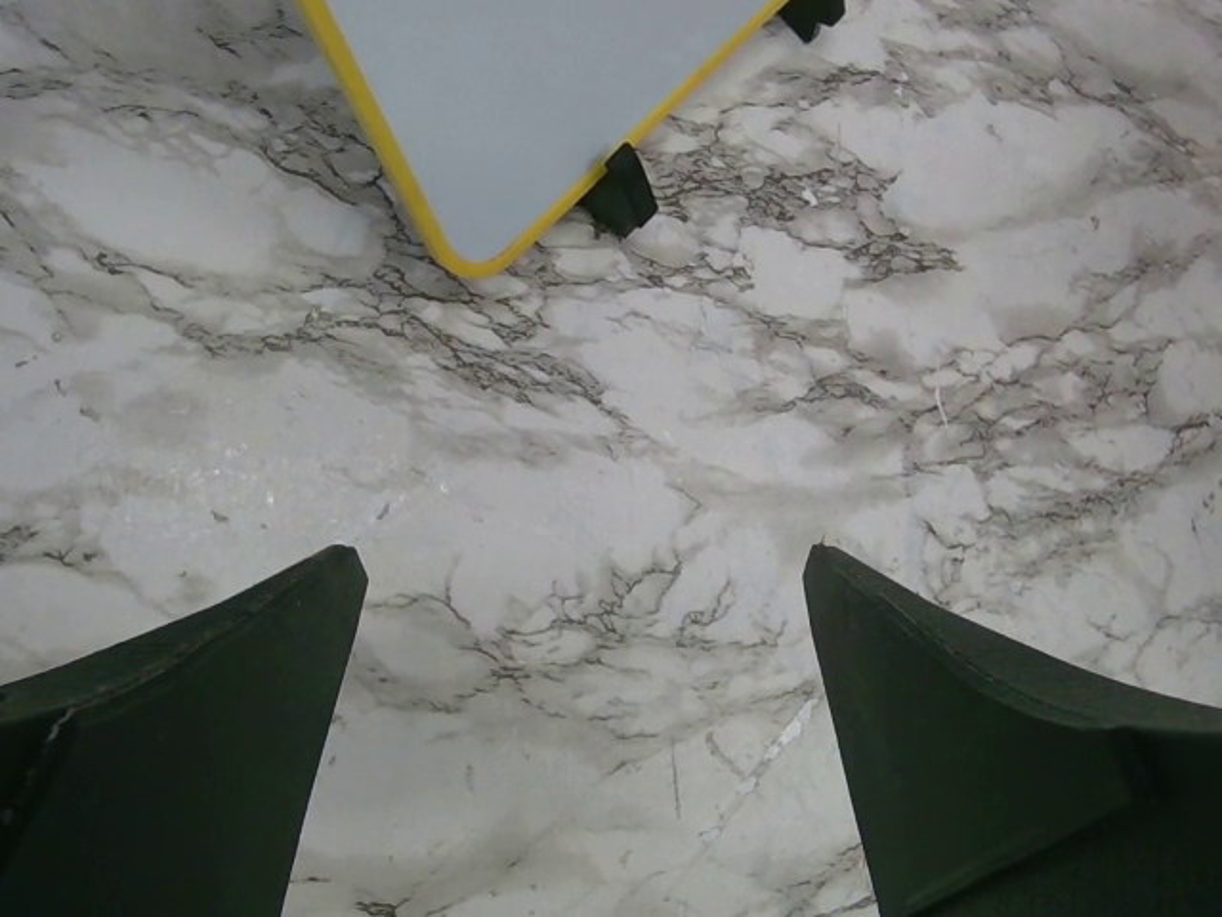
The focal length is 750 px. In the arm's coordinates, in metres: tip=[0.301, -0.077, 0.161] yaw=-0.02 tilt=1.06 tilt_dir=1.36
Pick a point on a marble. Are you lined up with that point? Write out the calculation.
Marble: at (905, 329)
Going straight down, the gripper lands at: (474, 574)
Offset right in the picture ≈ 0.204 m
Offset up in the picture ≈ 0.119 m
Picture right, in the arm's axes = (cos(yaw), sin(yaw)) = (cos(-0.02), sin(-0.02)) = (1.000, -0.020)
Picture up, in the arm's axes = (-sin(yaw), cos(yaw)) = (0.020, 1.000)
Move = offset right · picture right + offset up · picture up = 0.204 · (1.000, -0.020) + 0.119 · (0.020, 1.000) = (0.206, 0.115) m
Goal = tip + move = (0.301, -0.077) + (0.206, 0.115) = (0.507, 0.038) m
Length of the move = √(0.206² + 0.115²) = 0.236 m
Lined up (within 0.02 m)? 0.236 ≥ 0.02, so no
